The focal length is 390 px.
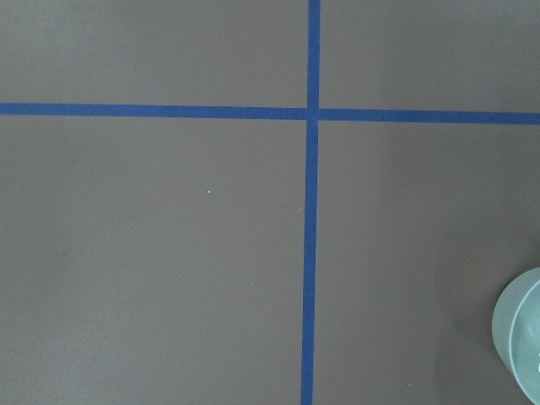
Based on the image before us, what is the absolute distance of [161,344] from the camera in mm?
334

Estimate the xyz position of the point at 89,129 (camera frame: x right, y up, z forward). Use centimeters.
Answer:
(-15.3, 6.3, 33.2)

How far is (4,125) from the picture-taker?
1.088 feet

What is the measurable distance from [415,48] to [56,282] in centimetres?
36.3

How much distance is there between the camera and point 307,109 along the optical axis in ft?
1.086

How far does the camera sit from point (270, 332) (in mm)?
333

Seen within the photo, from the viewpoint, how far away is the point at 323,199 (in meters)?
0.332

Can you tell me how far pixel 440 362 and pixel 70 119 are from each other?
37.7cm

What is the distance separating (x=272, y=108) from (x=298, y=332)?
0.192 m

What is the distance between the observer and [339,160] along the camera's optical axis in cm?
33.2

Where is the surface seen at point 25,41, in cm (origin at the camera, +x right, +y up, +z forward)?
(-20.8, 13.8, 33.1)

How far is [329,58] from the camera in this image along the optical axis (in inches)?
13.01

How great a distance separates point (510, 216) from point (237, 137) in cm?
24.1

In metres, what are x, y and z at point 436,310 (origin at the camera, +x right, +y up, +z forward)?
(0.142, -0.091, 0.333)

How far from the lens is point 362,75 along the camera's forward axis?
33.1 cm

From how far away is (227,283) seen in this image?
13.11 inches

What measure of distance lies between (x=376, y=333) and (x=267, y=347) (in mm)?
94

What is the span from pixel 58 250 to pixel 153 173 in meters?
0.104
